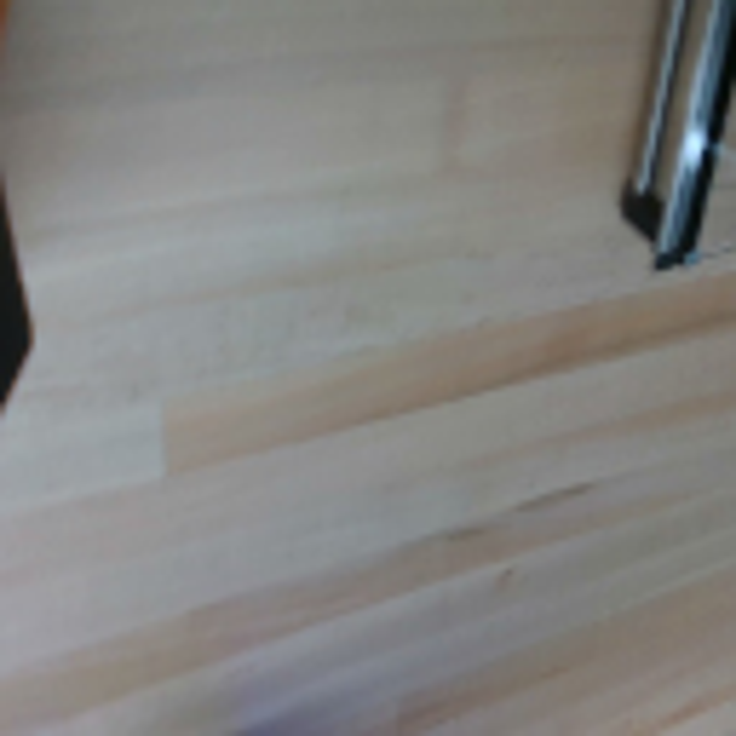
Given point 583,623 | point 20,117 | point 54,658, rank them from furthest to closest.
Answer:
point 583,623 → point 54,658 → point 20,117

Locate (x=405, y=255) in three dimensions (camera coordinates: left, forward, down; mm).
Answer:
(-18, 342, -40)

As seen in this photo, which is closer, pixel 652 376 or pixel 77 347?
pixel 77 347

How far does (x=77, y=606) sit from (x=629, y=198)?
32.2 cm

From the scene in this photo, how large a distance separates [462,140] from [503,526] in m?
0.201

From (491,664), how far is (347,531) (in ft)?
0.559

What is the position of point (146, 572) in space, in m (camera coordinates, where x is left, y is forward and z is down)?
(0.111, 0.357, 0.077)

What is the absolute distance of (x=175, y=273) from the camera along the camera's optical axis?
0.991 ft

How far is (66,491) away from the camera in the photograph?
1.062ft

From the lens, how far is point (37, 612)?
343 mm

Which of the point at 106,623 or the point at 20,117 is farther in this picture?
the point at 106,623

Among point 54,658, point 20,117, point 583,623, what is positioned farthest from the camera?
point 583,623

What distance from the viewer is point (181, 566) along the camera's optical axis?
0.364 m

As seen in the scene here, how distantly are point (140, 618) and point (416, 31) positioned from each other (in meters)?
0.253

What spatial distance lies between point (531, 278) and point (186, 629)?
0.231 meters

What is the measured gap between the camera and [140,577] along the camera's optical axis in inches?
14.07

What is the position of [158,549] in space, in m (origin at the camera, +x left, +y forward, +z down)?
(0.105, 0.355, 0.068)

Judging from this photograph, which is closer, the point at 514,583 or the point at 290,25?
the point at 290,25

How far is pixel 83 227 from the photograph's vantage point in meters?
0.281

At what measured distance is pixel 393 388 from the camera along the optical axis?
0.372 metres

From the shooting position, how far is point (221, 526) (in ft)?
1.194

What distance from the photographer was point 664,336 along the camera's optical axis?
0.439 m

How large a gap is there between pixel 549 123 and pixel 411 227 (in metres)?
0.077
